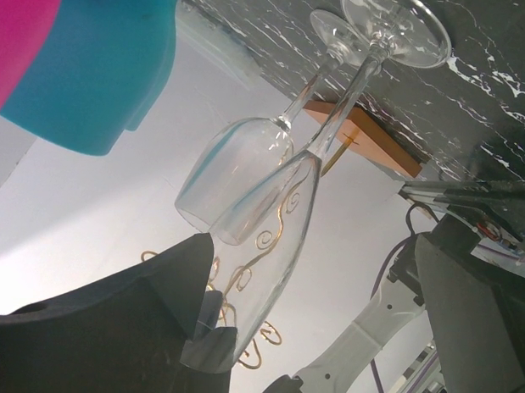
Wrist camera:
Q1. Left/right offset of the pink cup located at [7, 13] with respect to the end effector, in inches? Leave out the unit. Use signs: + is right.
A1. -3.2

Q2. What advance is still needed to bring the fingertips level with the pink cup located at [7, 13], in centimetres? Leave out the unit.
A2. 2.6

